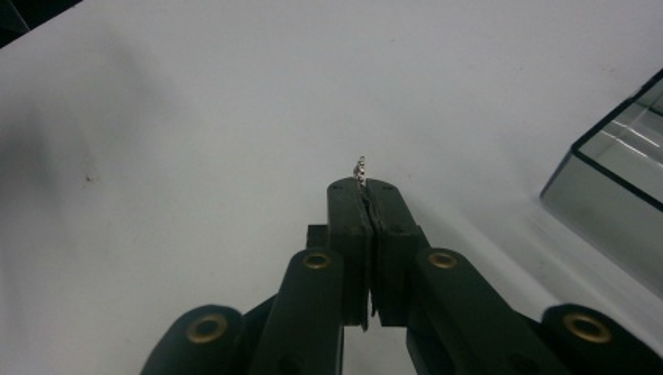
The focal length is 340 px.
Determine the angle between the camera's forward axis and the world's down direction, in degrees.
30°

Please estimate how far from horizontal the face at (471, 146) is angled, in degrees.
0°

